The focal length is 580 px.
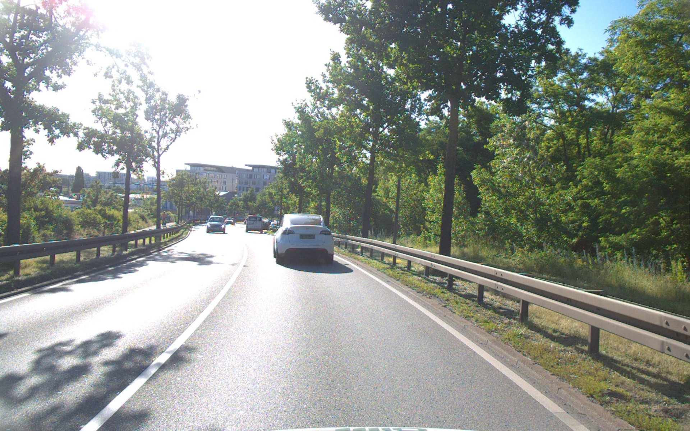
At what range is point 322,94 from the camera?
26121mm

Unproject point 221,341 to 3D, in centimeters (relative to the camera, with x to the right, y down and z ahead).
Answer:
(-158, 151, 709)

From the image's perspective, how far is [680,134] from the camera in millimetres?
22290

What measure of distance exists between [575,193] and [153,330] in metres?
23.4

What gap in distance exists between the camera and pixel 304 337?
742 centimetres

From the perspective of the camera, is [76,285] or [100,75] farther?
[100,75]

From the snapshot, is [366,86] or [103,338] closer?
[103,338]

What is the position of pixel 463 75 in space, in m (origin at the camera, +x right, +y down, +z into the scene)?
(2.92, -3.37, 15.02)

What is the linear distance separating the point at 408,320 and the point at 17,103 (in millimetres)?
10216

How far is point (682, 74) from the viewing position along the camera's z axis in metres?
23.6

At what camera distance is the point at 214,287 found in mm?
12529

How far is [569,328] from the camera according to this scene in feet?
25.6

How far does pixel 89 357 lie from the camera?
247 inches

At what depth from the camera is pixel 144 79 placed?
1592 cm

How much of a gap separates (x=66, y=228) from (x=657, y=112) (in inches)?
1001

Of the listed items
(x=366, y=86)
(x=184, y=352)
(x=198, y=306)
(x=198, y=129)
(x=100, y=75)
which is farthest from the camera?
(x=198, y=129)

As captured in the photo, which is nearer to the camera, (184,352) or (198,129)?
(184,352)

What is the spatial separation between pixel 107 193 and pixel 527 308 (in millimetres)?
51138

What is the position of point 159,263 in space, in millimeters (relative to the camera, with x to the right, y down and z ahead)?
(-6173, 1573, 18716)

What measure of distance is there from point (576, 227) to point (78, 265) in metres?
24.6

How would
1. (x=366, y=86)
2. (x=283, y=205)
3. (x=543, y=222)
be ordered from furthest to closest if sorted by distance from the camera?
1. (x=283, y=205)
2. (x=543, y=222)
3. (x=366, y=86)

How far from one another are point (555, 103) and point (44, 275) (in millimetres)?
28039

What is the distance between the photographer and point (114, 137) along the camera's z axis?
25.7 m
